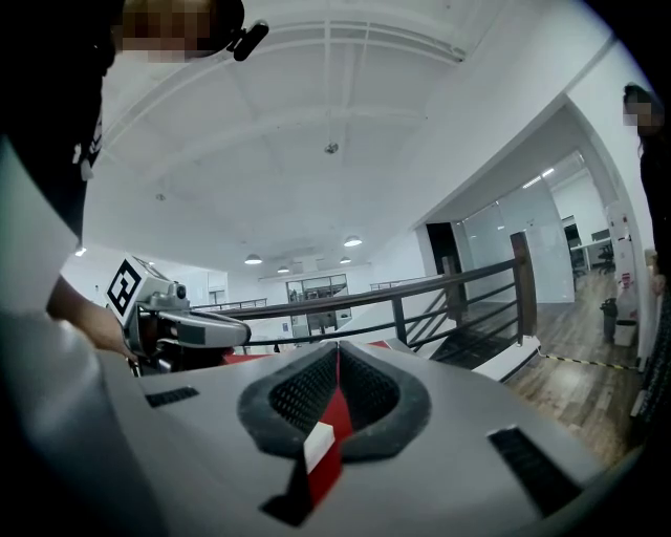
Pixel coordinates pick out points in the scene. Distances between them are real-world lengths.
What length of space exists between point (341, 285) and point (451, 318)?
485.7 centimetres

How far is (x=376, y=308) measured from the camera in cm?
233.7

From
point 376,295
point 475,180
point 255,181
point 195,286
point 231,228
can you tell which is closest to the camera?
point 376,295

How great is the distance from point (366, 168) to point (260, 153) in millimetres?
2372

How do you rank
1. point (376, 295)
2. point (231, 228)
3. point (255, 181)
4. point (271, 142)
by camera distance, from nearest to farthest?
point (376, 295), point (271, 142), point (255, 181), point (231, 228)

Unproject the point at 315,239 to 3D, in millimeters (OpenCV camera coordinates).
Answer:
(-899, -1064, 6432)

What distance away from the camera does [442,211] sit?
3123 millimetres

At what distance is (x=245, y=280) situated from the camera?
266.06 inches

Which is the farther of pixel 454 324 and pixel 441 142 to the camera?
pixel 454 324

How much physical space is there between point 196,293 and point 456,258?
32.004 feet

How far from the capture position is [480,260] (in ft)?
11.458

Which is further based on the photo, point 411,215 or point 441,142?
point 411,215

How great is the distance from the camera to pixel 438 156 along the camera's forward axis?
2046 mm

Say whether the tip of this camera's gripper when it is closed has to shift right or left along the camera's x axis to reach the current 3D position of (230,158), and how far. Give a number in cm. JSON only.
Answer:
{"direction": "left", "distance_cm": 210.6}

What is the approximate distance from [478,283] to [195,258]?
29.339ft

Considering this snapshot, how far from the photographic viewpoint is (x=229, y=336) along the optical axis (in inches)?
5.80

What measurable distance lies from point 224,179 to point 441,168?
14.255 ft

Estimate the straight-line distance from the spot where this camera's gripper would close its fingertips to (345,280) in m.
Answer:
6.930

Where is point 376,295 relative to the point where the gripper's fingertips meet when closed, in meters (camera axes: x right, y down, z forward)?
(0.272, 0.145, 0.914)

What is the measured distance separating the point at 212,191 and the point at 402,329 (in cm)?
461.7

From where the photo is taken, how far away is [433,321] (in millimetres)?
2524

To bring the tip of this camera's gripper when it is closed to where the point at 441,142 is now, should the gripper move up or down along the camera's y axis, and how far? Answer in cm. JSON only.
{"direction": "up", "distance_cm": 201.7}

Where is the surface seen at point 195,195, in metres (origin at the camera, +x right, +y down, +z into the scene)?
(-3.508, -1.736, 2.965)

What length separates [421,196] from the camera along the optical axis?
283.4 centimetres

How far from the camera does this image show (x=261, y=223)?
4.859m

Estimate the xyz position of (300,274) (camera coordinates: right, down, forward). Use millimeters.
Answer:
(-1627, 394, 6942)
